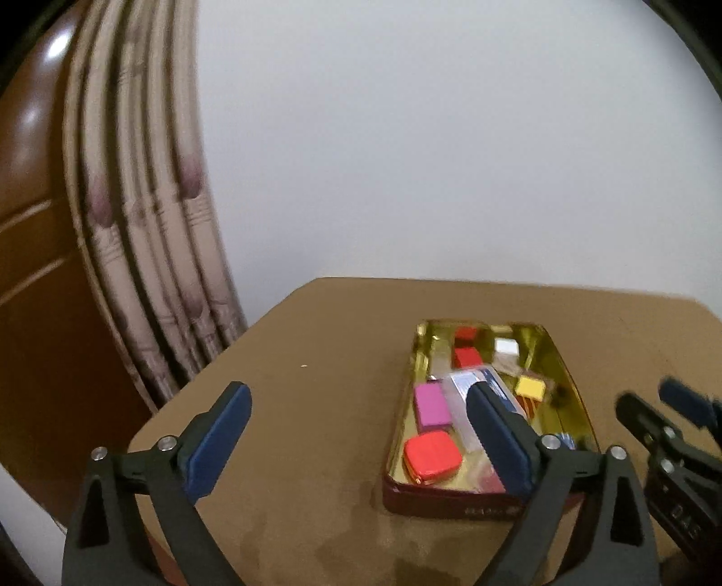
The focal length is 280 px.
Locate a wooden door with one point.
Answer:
(27, 226)

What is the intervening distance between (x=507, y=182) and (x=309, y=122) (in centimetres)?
43.5

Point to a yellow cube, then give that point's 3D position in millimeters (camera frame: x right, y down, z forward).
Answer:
(529,386), at (173, 87, 231)

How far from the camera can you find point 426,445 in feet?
0.626

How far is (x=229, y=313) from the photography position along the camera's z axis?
77.6 cm

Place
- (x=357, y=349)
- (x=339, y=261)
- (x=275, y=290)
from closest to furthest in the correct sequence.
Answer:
(x=357, y=349)
(x=339, y=261)
(x=275, y=290)

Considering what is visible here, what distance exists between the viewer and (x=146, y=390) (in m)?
0.537

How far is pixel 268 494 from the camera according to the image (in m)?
0.183

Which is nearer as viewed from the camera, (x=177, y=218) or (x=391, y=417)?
(x=391, y=417)

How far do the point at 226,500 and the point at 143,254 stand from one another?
620 mm

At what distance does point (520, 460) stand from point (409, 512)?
0.144 m

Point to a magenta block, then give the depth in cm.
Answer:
[430,406], 23.6 cm

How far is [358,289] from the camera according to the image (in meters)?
0.565

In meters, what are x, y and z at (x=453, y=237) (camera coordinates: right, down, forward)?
(0.193, -0.126, 0.529)

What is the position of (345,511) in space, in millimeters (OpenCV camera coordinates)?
(-9, 163, 169)

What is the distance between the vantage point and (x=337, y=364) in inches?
13.85

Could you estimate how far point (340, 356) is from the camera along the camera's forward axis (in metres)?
0.367

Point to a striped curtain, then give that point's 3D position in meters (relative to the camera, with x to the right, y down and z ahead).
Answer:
(149, 226), at (-0.532, -0.189, 0.544)

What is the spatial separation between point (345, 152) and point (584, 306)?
1.854 ft

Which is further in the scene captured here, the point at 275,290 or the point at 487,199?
the point at 275,290

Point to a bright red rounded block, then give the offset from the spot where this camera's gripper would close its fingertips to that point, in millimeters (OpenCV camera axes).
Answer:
(432,455), offset (57, 83, 51)

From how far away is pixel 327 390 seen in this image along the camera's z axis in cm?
30.9
